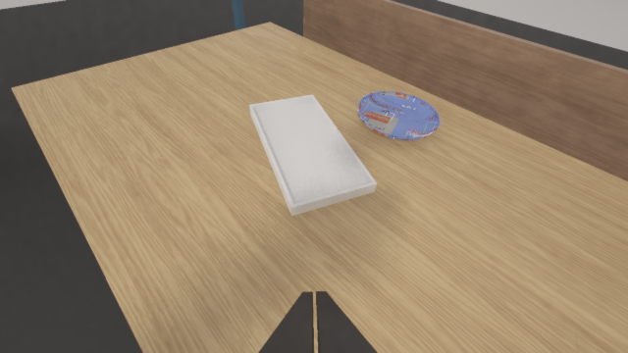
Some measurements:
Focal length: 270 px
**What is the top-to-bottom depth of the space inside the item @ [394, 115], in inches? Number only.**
0.6

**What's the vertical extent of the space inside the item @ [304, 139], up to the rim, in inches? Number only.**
0.6

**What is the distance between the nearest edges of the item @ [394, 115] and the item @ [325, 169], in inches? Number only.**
2.2

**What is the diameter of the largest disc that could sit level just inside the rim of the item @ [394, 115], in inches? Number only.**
6.1

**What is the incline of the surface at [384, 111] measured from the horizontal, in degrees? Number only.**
0

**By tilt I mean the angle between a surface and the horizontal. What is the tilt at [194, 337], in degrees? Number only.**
0

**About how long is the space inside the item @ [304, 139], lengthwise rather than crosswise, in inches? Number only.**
9.8

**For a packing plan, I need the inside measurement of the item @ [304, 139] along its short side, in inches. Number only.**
4.8

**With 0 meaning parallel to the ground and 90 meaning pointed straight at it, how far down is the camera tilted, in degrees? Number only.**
47

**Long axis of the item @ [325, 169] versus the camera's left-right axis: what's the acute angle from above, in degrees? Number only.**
68

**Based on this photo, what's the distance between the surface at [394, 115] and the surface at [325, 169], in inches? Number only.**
8.6

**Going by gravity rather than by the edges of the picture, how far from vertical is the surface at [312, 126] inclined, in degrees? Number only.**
90

